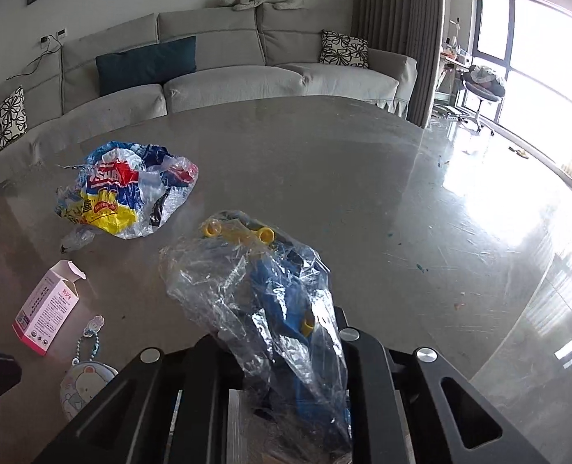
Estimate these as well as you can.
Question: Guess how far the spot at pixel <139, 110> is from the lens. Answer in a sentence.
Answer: Along the camera's viewing axis, the spot at pixel <139, 110> is 90 cm out.

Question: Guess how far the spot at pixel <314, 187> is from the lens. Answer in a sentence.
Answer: Along the camera's viewing axis, the spot at pixel <314, 187> is 29 cm out.

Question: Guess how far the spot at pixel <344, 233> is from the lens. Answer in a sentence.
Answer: Along the camera's viewing axis, the spot at pixel <344, 233> is 23 cm out.

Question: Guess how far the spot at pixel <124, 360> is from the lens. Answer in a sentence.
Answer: Along the camera's viewing axis, the spot at pixel <124, 360> is 13 cm out.

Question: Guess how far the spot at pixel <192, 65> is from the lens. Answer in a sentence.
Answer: Along the camera's viewing axis, the spot at pixel <192, 65> is 121 cm out.

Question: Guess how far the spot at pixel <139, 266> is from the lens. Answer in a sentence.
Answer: Along the camera's viewing axis, the spot at pixel <139, 266> is 20 cm out.

